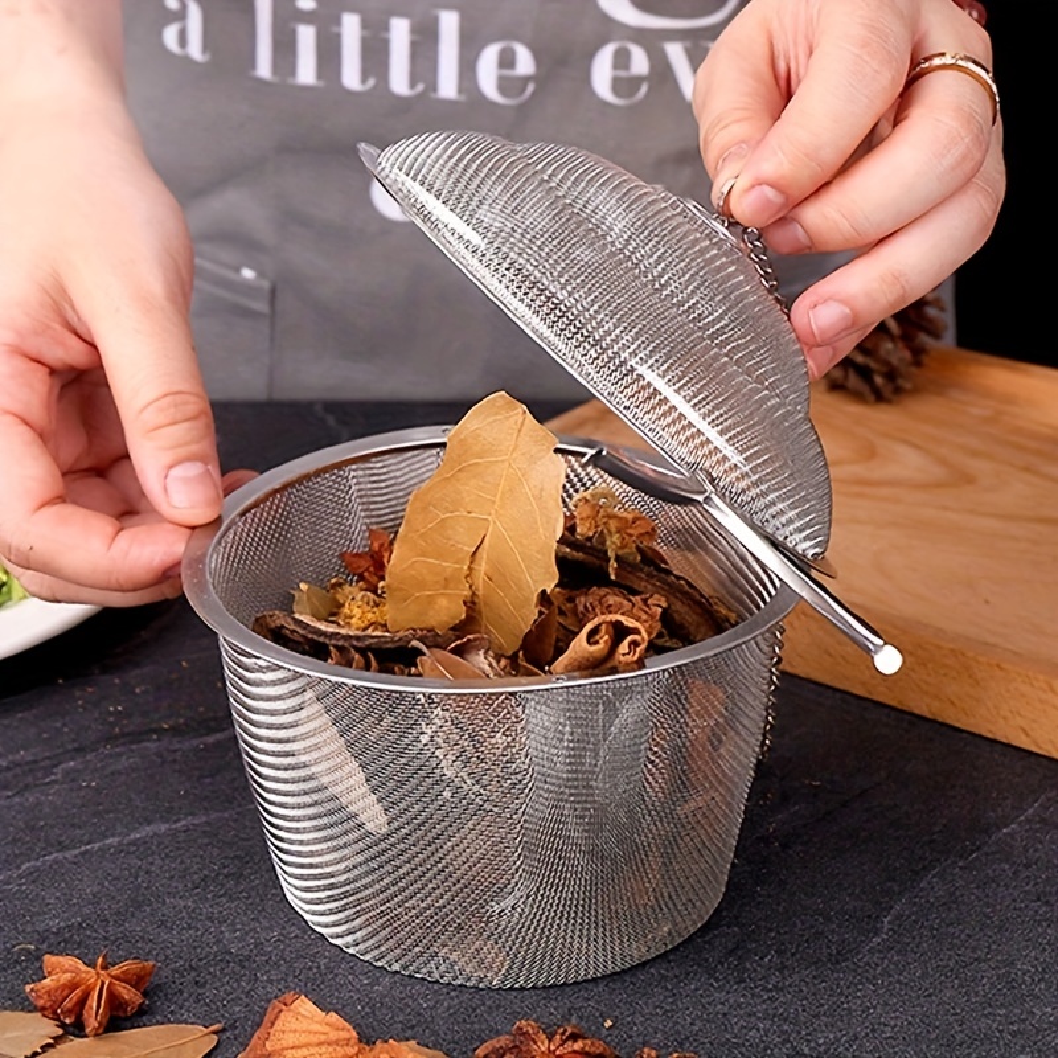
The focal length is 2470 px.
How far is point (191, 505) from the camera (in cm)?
56.7
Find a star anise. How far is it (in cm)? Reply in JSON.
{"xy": [89, 991], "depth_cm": 52.4}
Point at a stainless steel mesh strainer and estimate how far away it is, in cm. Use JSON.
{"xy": [541, 754], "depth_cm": 51.4}
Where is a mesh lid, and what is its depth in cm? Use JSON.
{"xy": [631, 310], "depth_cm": 52.1}
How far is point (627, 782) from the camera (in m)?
0.523
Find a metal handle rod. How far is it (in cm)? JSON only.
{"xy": [753, 544], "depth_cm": 52.8}
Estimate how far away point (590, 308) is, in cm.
51.5
